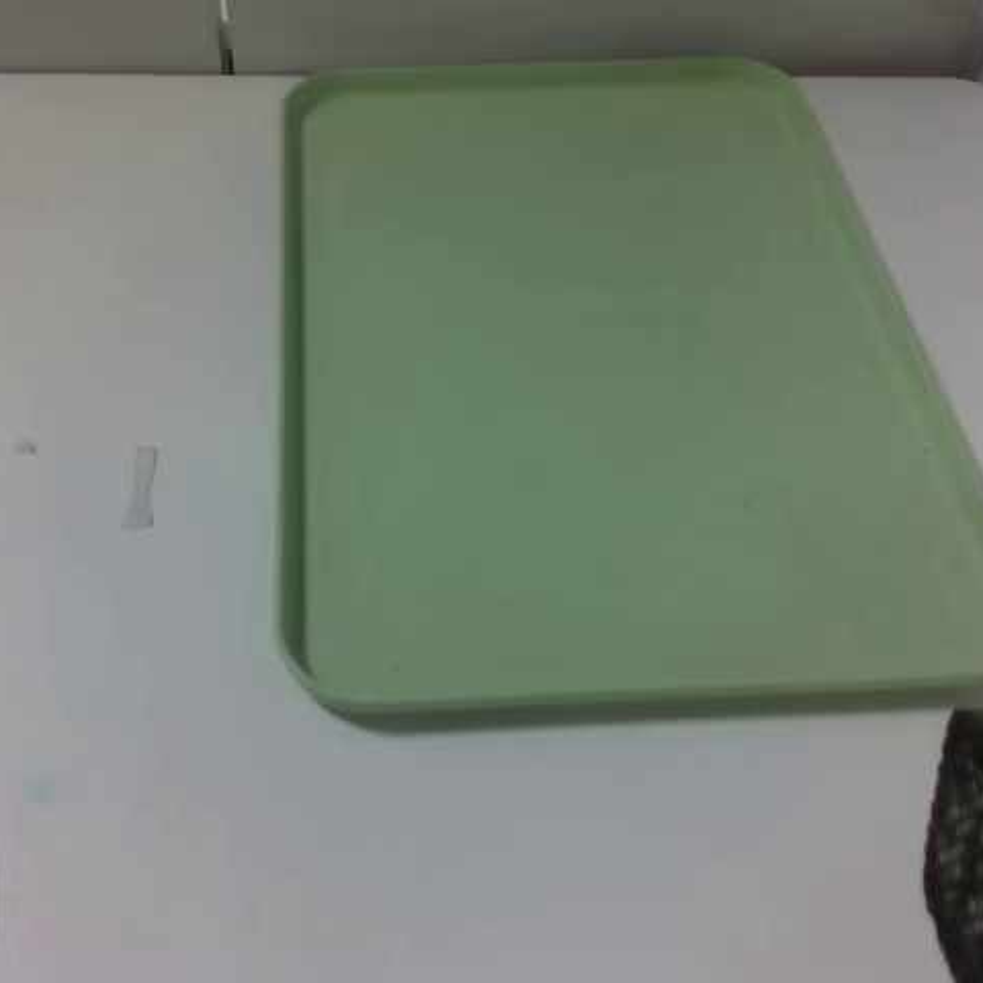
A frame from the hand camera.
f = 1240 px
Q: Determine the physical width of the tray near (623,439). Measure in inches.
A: 10.4 in
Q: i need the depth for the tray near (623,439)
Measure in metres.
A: 0.498 m
